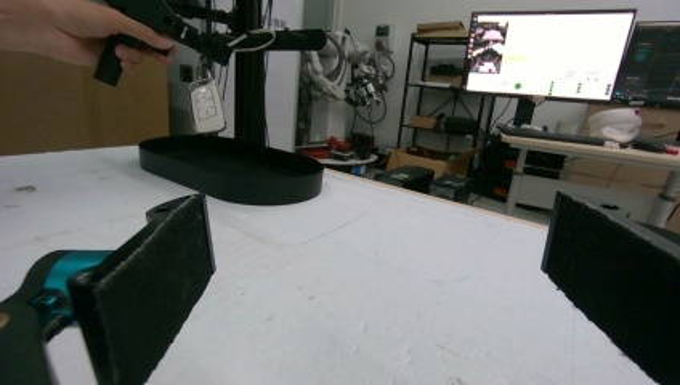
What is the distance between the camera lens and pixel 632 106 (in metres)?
1.444

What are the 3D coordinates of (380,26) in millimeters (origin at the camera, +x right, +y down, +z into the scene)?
(404, -1620, 3402)

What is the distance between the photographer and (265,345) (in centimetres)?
18.6

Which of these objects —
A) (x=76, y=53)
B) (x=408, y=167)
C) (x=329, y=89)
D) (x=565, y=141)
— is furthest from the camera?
(x=329, y=89)

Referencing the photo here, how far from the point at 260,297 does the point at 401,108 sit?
3346 mm

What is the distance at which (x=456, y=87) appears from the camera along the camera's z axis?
2.974 metres

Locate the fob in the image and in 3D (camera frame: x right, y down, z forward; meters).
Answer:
(207,105), at (-0.162, -0.107, 0.428)

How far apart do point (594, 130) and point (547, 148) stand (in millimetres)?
394

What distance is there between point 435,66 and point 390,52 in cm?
50.7

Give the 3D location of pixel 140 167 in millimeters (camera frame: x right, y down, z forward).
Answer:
(-284, -35, 494)

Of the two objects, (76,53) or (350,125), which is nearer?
(76,53)

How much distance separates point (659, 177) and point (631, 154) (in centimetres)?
88.5

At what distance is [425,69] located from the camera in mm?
3331

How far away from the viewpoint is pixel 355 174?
320.9 centimetres

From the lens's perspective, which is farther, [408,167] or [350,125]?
[350,125]

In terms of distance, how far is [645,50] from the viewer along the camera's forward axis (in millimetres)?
1372

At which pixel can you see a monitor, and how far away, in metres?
(550, 52), 1.472 metres

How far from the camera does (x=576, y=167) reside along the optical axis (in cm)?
201.0

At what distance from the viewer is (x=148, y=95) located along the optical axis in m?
2.026
